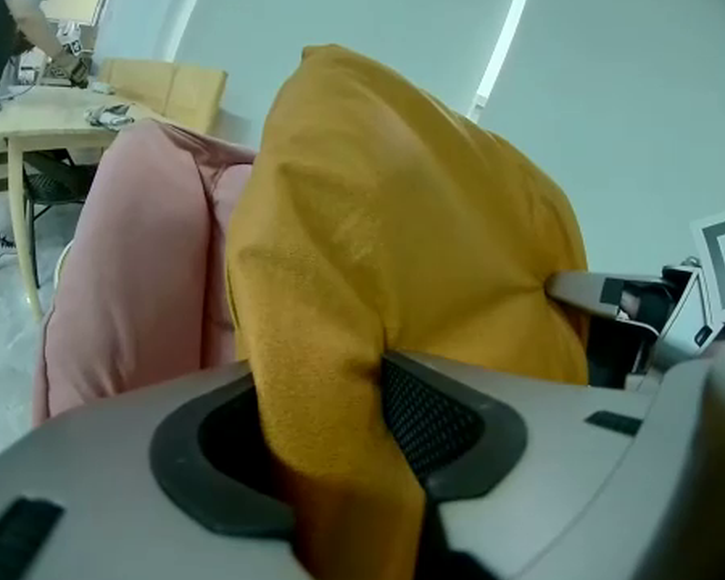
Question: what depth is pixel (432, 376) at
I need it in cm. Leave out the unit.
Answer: 9.2

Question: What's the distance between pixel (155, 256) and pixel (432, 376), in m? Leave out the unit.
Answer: 0.243

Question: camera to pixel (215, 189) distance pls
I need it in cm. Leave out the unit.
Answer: 24.8

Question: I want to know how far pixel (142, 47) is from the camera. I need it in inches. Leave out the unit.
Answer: 25.3

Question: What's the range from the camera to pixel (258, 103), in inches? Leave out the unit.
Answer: 31.3

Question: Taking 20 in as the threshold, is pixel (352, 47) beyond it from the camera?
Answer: Yes

